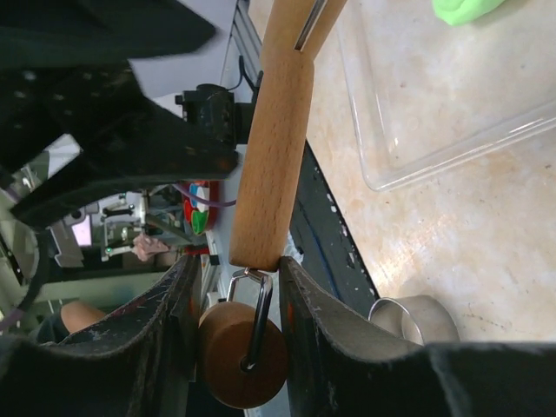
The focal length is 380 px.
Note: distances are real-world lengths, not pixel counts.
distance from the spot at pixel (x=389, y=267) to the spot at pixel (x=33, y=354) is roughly 36.2 centimeters
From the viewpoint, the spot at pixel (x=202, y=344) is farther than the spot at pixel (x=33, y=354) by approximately 7.8 centimeters.
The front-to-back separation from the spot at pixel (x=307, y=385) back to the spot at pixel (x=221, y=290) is 83.5 centimeters.
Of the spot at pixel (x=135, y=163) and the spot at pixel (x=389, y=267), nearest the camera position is the spot at pixel (x=135, y=163).
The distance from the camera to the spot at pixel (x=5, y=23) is 11.9 centimeters.
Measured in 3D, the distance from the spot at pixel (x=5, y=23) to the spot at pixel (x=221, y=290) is 84.3 centimeters.
